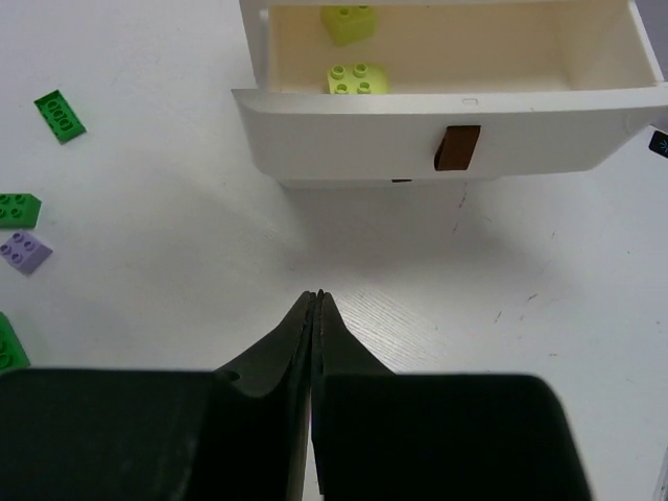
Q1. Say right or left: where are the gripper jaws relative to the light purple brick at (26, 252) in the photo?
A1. right

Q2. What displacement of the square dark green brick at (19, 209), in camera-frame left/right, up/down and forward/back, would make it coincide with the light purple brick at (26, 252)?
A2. right: 1.6 cm, then down: 4.5 cm, then back: 1.2 cm

